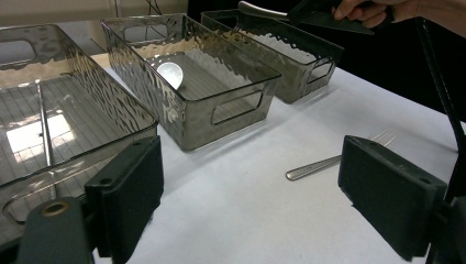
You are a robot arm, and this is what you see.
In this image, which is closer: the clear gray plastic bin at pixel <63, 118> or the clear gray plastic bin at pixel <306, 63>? clear gray plastic bin at pixel <63, 118>
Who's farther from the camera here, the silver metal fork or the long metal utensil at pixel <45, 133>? silver metal fork
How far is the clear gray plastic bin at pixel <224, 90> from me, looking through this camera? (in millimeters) 414
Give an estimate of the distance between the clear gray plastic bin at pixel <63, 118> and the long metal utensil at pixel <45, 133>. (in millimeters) 34
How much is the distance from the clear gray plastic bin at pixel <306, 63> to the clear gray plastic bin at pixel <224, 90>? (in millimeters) 220
